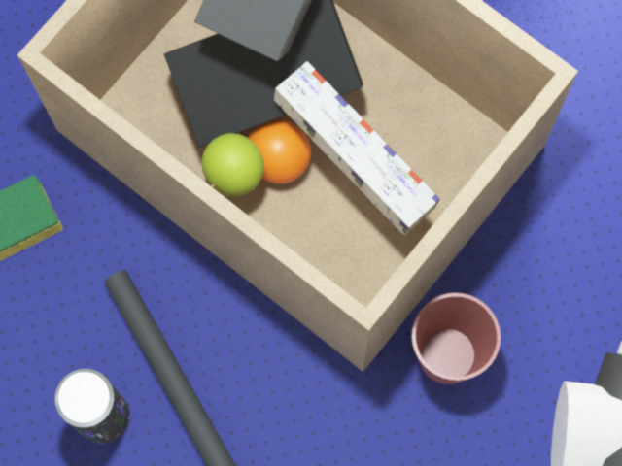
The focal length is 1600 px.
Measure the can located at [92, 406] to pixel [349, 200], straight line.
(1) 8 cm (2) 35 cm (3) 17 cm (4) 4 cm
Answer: 2
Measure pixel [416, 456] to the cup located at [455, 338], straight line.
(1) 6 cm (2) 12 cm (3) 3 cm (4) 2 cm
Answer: 2
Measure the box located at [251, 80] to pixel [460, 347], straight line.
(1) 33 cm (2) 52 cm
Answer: 1
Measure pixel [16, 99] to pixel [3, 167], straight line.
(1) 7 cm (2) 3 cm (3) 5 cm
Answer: 1
